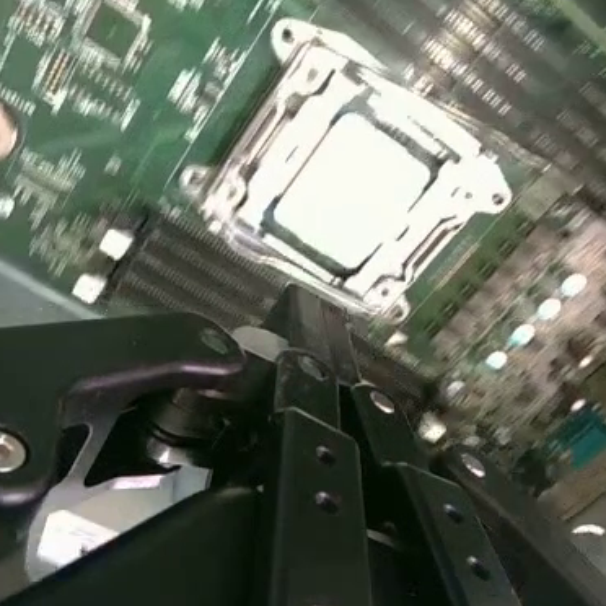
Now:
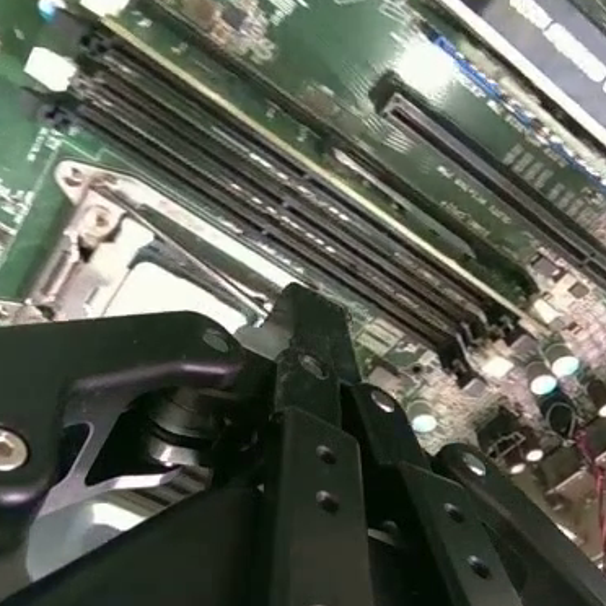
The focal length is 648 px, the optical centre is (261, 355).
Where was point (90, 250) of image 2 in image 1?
[295, 108]
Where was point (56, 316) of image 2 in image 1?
[252, 177]
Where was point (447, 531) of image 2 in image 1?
on the gripper
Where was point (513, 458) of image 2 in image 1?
out of view
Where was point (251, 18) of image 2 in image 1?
out of view
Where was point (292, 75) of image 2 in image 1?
out of view
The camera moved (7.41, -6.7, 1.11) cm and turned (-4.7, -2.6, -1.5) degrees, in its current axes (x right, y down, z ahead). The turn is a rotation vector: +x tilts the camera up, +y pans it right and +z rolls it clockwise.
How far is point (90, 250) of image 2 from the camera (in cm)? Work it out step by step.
Same point in image 1: (295, 108)
Lens distortion: small
With the camera's turn undone = (295, 108) rotated by (4.7, 2.6, 1.5) degrees = (334, 45)
Disparity in x = 334 - 90 = 244 px
Pixels from centre = 334 - 261 = 73 px
Depth = (focal length * move right - pixels from centre * move ahead) / disparity = (648 * 7.41 - 73 * 1.11) / 244 = (4801.68 - 81.03) / 244 = 4720.65 / 244 = 19.3 cm
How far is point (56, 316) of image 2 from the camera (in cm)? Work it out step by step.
Same point in image 1: (252, 177)
Lens distortion: small
With the camera's turn undone = (252, 177) rotated by (4.7, 2.6, 1.5) degrees = (287, 118)
Disparity in x = 287 - 56 = 231 px
Pixels from centre = 287 - 261 = 26 px
Depth = (focal length * move right - pixels from centre * move ahead) / disparity = (648 * 7.41 - 26 * 1.11) / 231 = (4801.68 - 28.86) / 231 = 4772.82 / 231 = 20.7 cm
